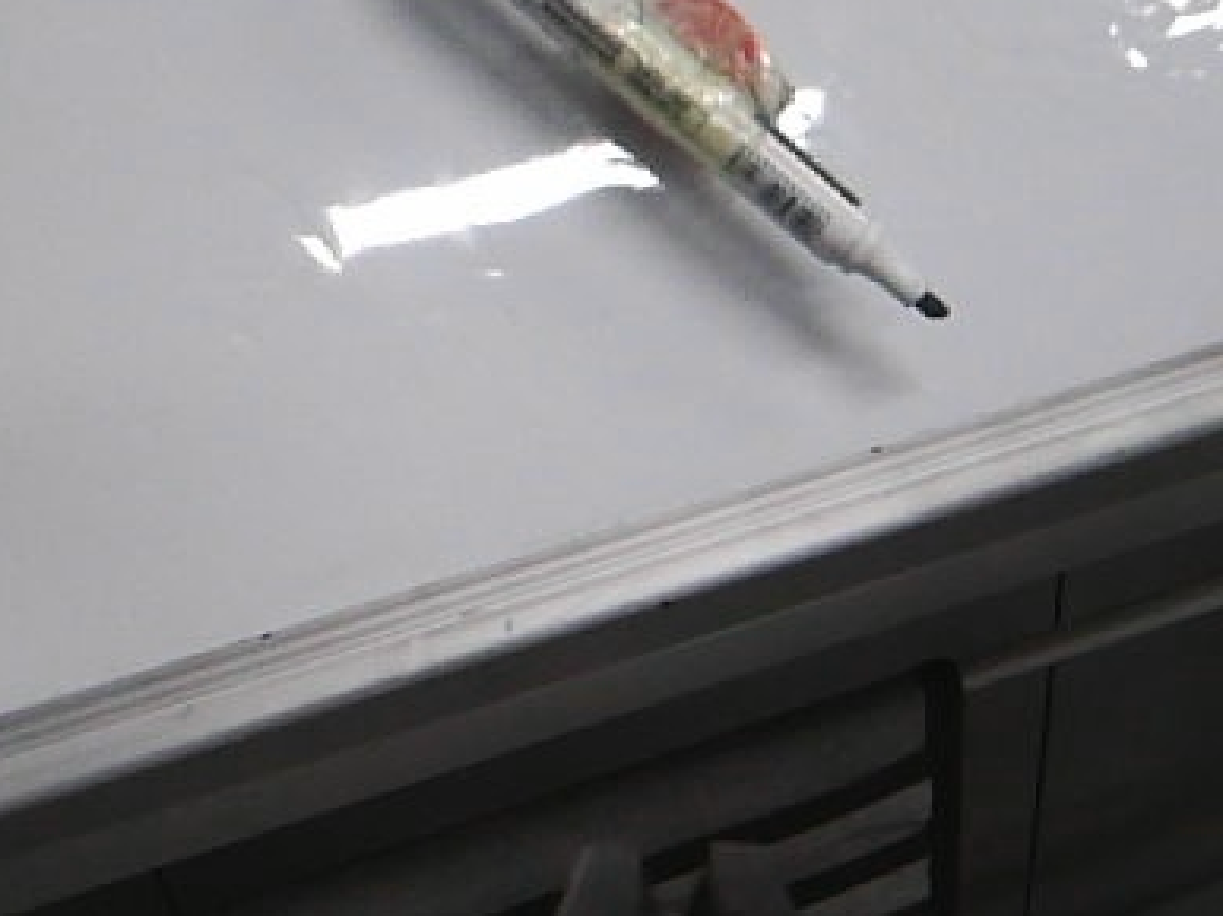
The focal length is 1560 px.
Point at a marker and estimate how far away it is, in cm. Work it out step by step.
Pixel: (594, 17)
Edge pixels: (650, 119), (701, 59)
Size in pixels = √((701 - 650)² + (119 - 59)²) = 79 px
Physical size ≈ 1.5 cm
Distance = focal length × physical size / size in pixels = 1560 × 1.5 / 79 = 29.6 cm
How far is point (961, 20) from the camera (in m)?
0.339
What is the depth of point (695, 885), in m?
0.104
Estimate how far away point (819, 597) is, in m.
0.360
